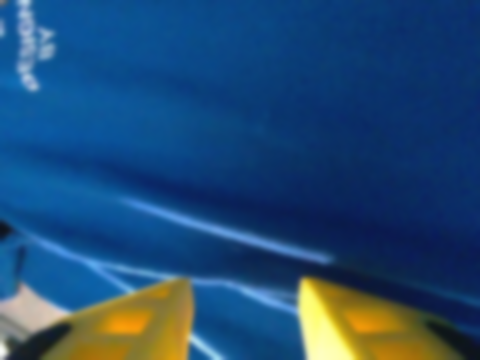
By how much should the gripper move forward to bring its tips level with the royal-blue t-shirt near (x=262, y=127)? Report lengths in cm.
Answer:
2.4cm
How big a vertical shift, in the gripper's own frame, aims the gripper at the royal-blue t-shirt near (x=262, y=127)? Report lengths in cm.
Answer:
Up: 4.6cm
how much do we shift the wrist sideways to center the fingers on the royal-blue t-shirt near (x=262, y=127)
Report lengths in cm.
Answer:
Right: 0.5cm
